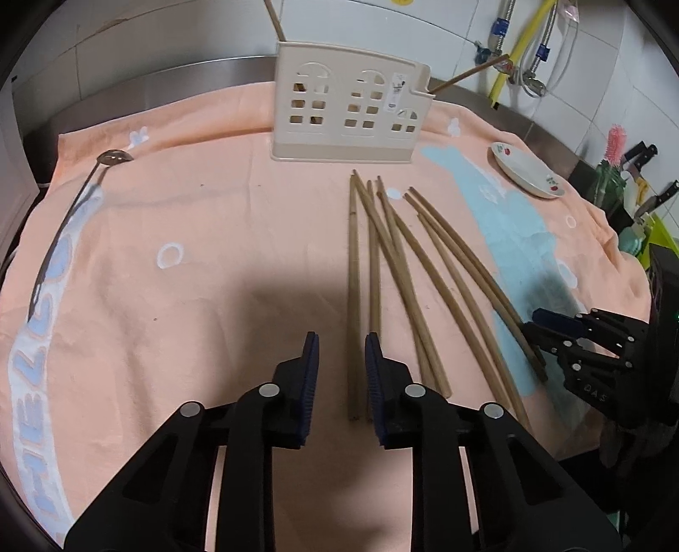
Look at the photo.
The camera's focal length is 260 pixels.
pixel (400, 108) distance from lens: 0.259m.
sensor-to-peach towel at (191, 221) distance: 0.201m.
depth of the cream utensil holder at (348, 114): 0.252m.
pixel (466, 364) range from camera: 0.167m.
